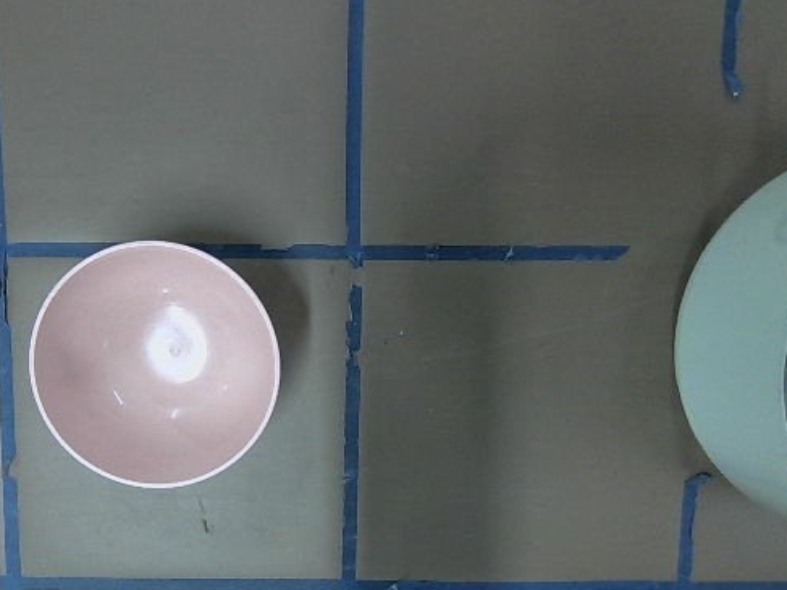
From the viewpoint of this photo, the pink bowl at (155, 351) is 50.9 cm away.
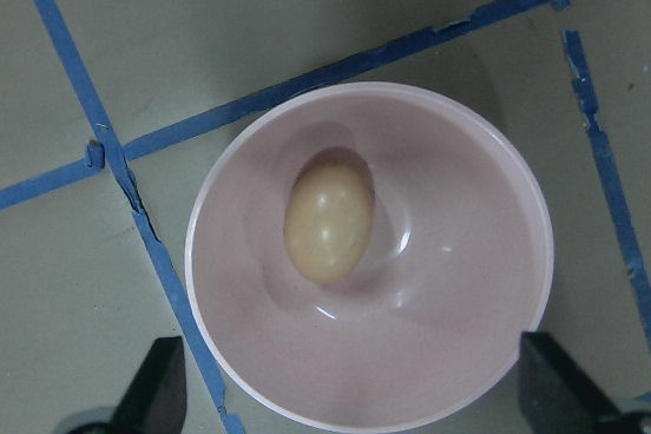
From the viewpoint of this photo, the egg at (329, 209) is 25.5 cm away.
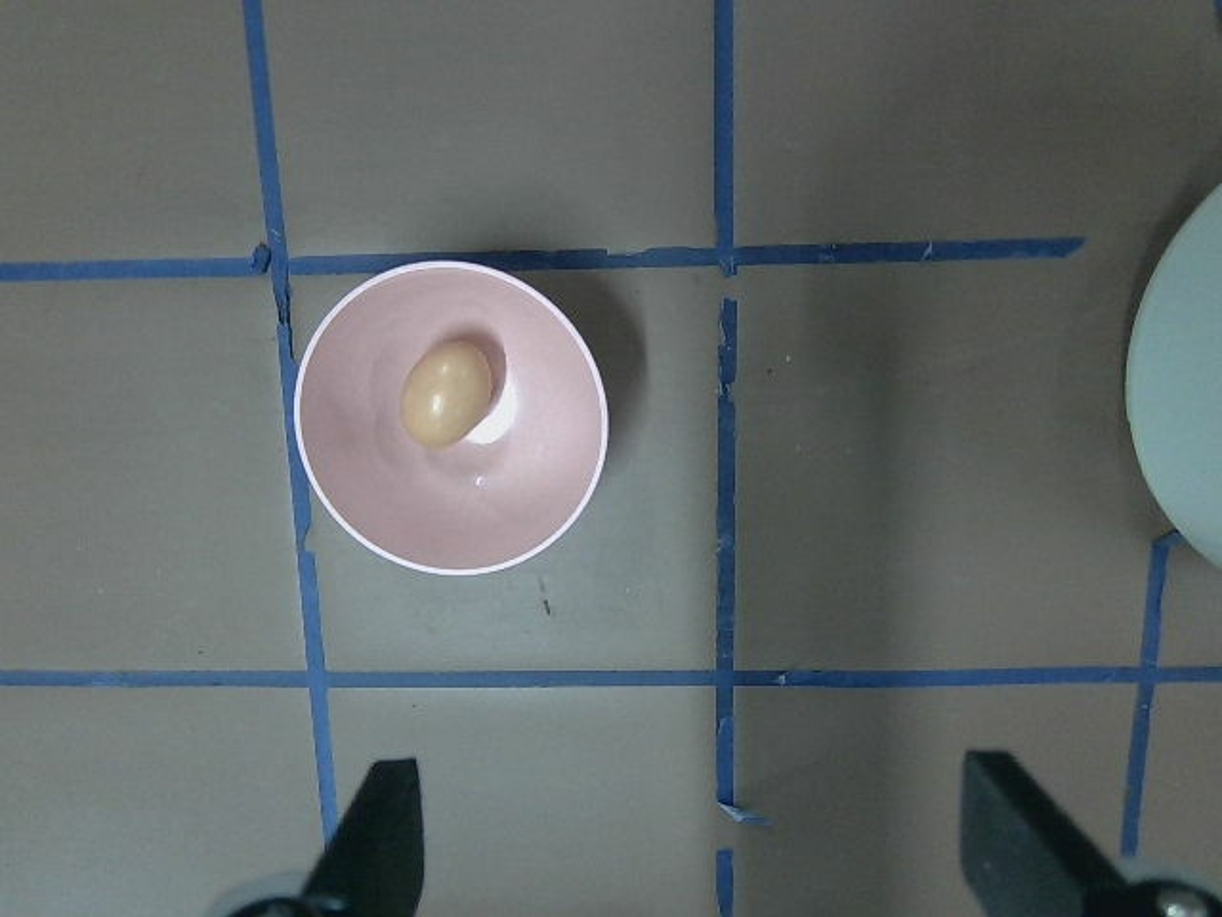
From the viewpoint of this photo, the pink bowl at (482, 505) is 47.3 cm away.
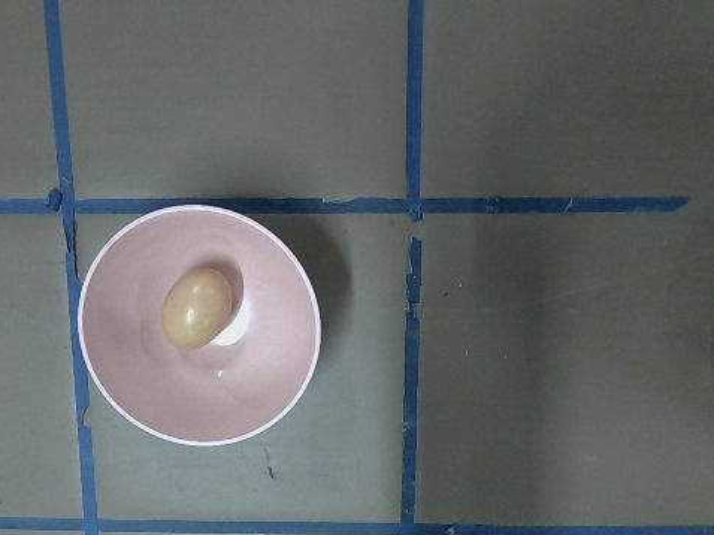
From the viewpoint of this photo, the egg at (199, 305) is 45.6 cm away.
